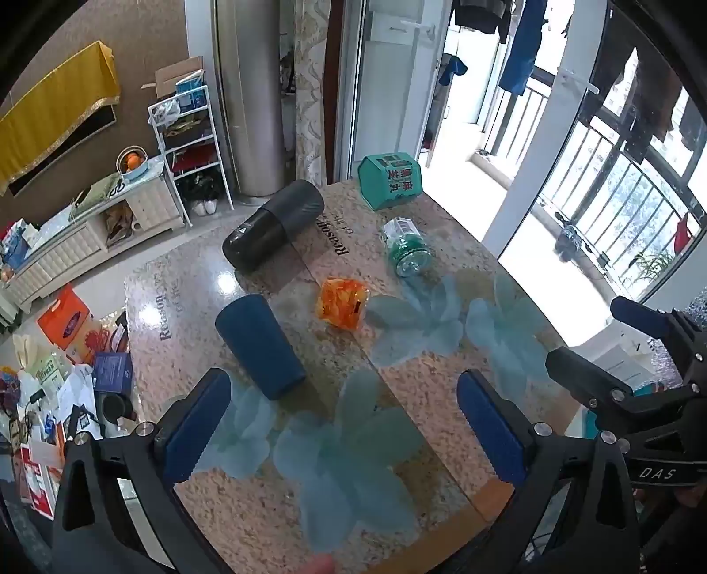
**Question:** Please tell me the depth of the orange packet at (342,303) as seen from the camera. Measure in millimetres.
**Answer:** 320 millimetres

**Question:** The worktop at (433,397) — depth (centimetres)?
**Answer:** 32.1 centimetres

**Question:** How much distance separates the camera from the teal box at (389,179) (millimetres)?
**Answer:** 436 millimetres

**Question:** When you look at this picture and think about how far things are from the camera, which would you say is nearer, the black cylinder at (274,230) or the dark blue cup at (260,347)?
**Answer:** the dark blue cup

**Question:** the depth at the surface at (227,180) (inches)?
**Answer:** 57.5 inches

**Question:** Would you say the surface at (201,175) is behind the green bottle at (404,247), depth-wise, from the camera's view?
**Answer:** yes

